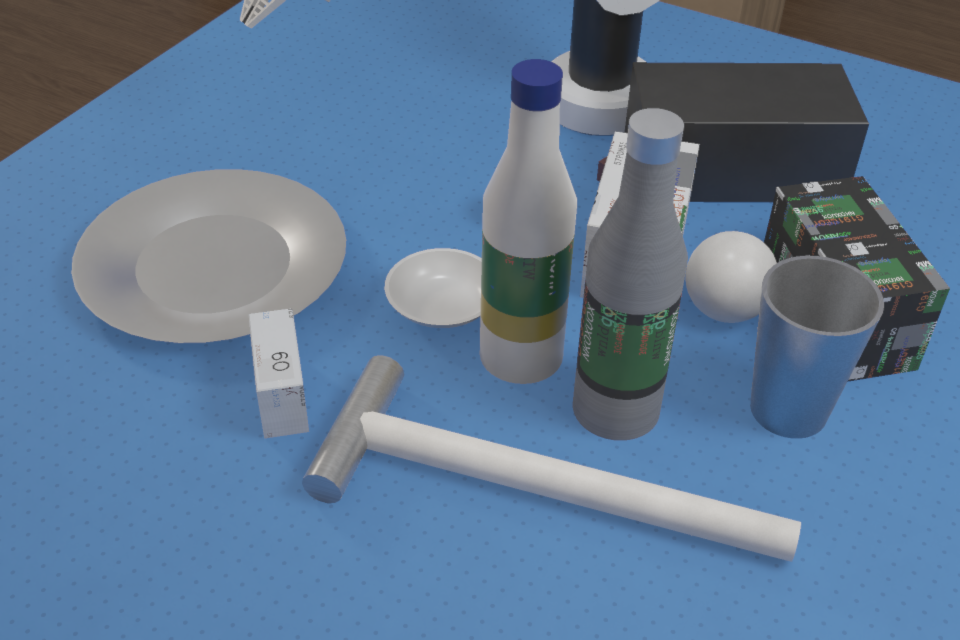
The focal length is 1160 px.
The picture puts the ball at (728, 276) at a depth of 815 mm.
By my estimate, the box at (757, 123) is 913 mm from the camera.
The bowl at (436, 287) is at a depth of 878 mm.
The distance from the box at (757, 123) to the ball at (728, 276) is 164 mm.
